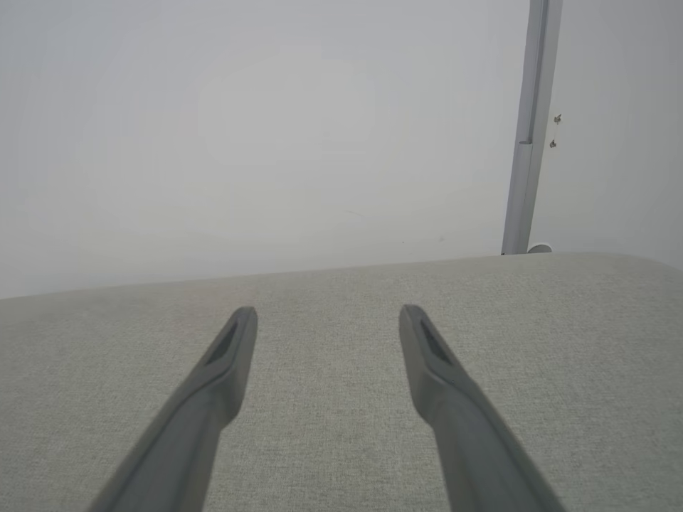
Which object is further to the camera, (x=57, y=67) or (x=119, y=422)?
(x=57, y=67)

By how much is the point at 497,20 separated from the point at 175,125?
1.587 ft

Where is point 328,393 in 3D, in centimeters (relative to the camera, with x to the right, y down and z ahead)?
(-1.1, 10.8, 27.4)

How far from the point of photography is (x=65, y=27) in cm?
45.6

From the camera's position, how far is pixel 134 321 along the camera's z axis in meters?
0.402

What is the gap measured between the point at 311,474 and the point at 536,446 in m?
0.143

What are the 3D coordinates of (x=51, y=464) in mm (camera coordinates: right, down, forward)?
(-223, 162, 249)

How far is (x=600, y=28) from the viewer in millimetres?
489

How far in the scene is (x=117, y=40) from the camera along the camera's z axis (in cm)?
46.7

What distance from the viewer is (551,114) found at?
539 mm

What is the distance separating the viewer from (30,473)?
0.244 meters

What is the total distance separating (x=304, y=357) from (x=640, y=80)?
621 millimetres

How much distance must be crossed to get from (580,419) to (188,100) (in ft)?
1.904

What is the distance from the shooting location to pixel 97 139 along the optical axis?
0.524 metres

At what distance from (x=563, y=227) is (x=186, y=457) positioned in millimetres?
695

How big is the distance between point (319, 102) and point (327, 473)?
47.0 centimetres

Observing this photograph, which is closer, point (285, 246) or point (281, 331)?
point (281, 331)

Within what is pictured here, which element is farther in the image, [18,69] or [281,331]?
[18,69]

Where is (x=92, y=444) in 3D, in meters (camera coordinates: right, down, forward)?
(-0.196, 0.149, 0.259)

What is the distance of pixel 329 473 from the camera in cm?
22.2

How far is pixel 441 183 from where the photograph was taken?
57.4 cm
